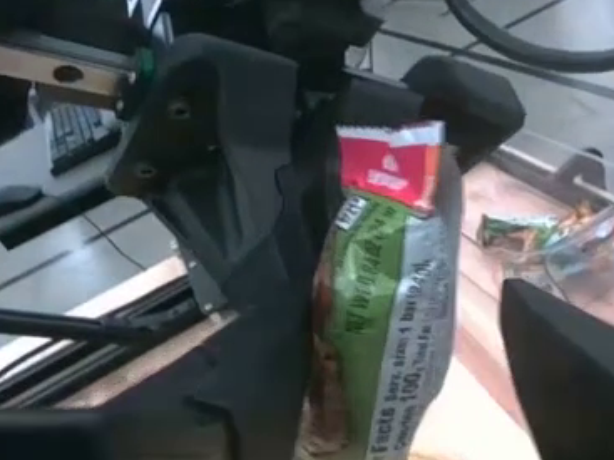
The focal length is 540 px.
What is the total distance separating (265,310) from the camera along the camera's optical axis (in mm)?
89

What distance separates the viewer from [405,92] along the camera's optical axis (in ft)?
0.500

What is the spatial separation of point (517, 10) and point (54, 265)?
312.3cm

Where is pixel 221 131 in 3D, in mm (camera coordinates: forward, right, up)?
(130, -20, 23)

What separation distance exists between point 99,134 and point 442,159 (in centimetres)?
113.6

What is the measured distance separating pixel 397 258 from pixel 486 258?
1.749 feet

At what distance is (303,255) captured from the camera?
0.419 feet

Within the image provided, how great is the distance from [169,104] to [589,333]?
10.2 cm

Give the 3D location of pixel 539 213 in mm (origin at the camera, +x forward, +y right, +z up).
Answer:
(615, 273, 19)

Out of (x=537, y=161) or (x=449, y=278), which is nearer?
(x=449, y=278)

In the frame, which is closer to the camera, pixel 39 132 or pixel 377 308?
pixel 377 308

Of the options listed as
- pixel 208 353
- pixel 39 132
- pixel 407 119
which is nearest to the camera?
pixel 208 353

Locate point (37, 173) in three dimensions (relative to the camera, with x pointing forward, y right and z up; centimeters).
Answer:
(113.1, -53.5, 11.5)

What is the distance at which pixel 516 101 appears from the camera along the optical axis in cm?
18.5

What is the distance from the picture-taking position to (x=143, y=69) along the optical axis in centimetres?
13.7

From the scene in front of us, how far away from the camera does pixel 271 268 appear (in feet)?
0.419

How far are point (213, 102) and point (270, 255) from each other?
4.0 cm

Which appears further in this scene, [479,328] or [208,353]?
[479,328]

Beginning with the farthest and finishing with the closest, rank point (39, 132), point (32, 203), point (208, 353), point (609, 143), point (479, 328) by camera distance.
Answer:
1. point (609, 143)
2. point (39, 132)
3. point (32, 203)
4. point (479, 328)
5. point (208, 353)

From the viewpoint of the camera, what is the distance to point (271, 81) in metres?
0.130

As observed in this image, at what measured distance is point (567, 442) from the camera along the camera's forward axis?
0.078m

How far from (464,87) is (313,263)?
0.086 metres

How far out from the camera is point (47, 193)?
1.050 meters
